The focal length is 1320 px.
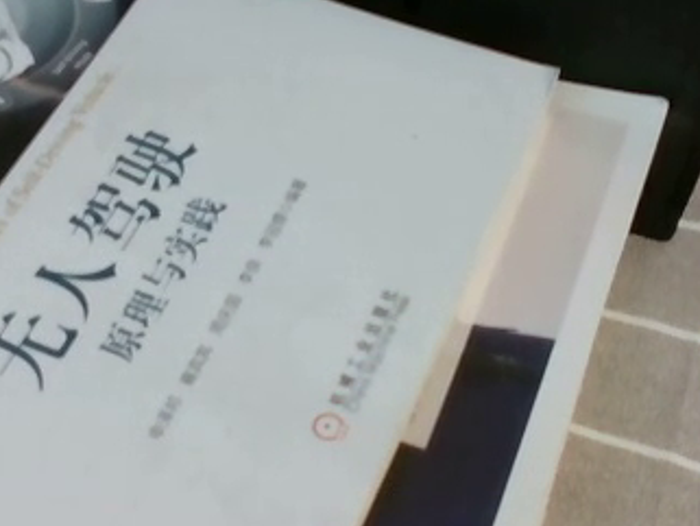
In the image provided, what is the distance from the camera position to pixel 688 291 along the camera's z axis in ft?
1.23

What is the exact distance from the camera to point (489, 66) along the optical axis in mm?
334

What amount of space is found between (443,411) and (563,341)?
0.115ft

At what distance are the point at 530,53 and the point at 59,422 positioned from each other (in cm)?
16.0

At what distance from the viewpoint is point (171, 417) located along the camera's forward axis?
266 mm

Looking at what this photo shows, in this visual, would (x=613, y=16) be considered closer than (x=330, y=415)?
No

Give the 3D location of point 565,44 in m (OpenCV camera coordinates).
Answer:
(0.054, -0.055, 0.342)

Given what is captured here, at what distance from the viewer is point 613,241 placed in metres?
0.32

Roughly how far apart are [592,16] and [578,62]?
1.5cm

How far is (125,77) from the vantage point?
32.3cm

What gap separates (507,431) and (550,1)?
0.11m

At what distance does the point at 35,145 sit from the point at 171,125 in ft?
0.10

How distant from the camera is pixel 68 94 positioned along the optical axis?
318 mm

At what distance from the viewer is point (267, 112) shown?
1.049ft

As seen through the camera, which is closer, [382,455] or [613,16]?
[382,455]

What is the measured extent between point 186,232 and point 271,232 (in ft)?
0.06

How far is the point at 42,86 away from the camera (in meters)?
0.32

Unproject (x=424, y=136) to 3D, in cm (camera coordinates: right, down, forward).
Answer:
(1.8, -3.0, 31.9)

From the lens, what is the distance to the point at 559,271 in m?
0.32

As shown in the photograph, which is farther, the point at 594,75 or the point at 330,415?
the point at 594,75

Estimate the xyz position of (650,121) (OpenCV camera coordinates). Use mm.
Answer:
(77, -36, 344)
